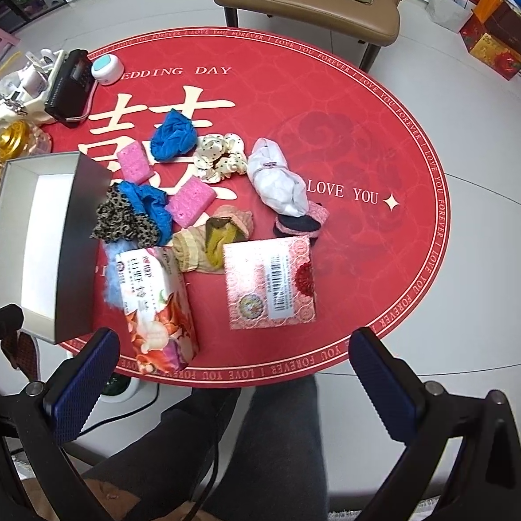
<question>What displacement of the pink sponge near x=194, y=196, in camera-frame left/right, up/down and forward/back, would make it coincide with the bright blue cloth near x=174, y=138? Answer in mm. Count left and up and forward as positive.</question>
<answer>31, 89, -10</answer>
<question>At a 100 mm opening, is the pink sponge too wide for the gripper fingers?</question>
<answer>No.</answer>
